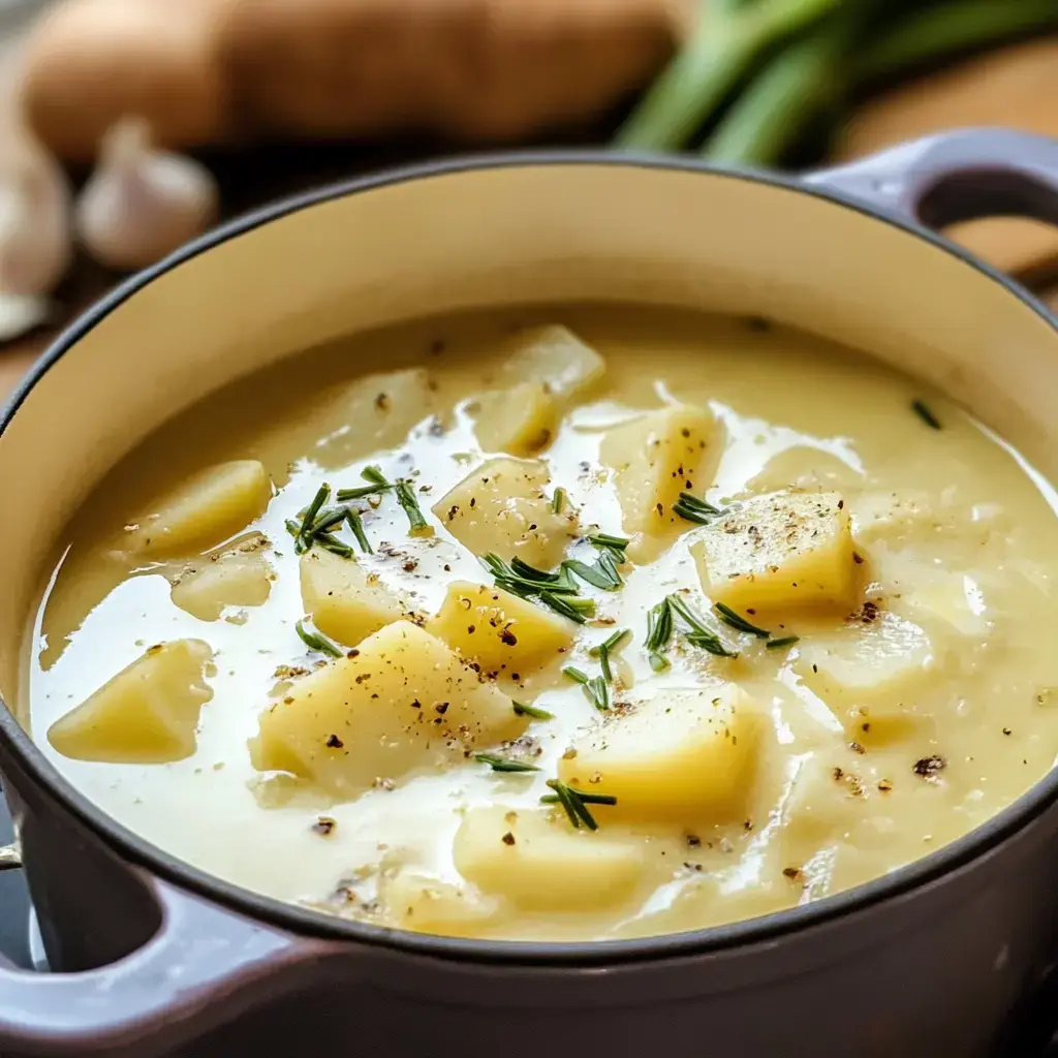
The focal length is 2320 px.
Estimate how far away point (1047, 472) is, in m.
0.452
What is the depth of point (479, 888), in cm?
36.3
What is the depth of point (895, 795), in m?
0.379
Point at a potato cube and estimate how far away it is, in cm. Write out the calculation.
Position in the image: (384, 714)
Opposite edges: (251, 746), (498, 691)
Apparent span = √((498 - 251)² + (746 - 691)²) = 253 px
True span ≈ 4.2 cm
Depth = focal length × true span / apparent span = 2320 × 4.2 / 253 = 38.5 cm
